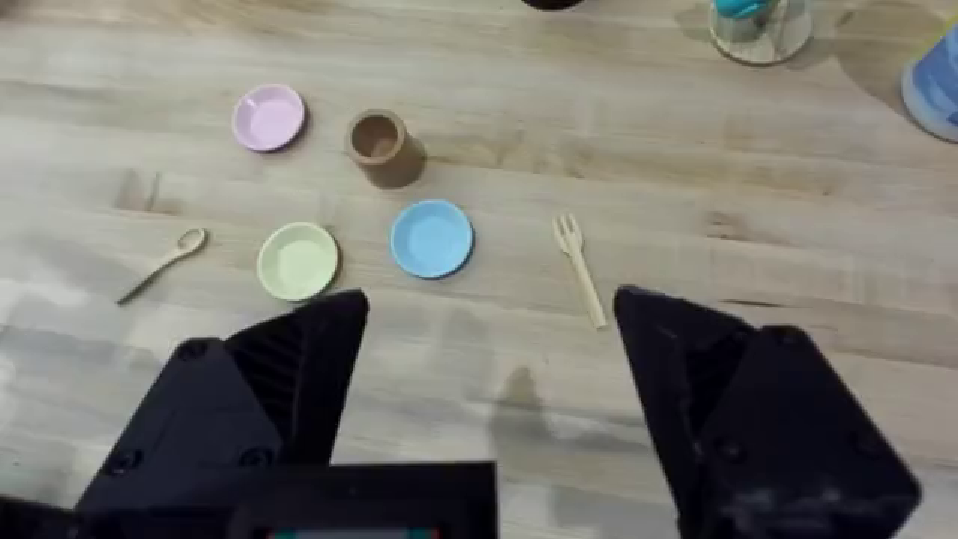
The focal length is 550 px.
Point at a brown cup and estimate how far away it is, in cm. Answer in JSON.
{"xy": [386, 151], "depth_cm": 53.5}
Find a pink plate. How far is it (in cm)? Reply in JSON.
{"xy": [271, 110], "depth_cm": 58.9}
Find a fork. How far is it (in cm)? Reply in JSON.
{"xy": [566, 231], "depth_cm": 52.0}
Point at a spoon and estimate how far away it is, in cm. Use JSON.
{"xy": [190, 241], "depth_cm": 56.0}
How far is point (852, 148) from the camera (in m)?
0.516
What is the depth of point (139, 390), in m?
0.522
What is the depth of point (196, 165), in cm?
58.5
